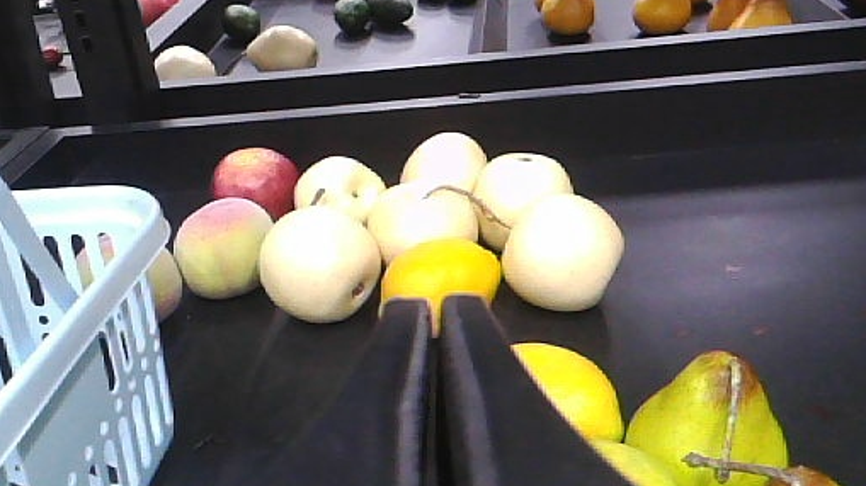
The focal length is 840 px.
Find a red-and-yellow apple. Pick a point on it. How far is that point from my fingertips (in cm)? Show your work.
Where the fingertips would meet: pixel (430, 359), depth ≈ 12.0 cm
Red-and-yellow apple: pixel (218, 242), depth ≈ 62.6 cm
Forward = object depth − fingertip depth = 62.6 − 12.0 = 50.6 cm
Right of the fingertips ≈ -15.7 cm
Down from the fingertips ≈ 3.9 cm
Total distance = √(forward² + right² + down²) = √(50.6² + (-15.7)² + 3.9²) = 53.1 cm
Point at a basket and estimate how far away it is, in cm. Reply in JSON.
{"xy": [29, 400], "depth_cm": 32.8}
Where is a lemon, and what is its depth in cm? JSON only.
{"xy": [574, 383], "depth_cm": 43.9}
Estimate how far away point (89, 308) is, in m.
0.37
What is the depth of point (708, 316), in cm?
56.8
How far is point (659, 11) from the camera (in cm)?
110.8
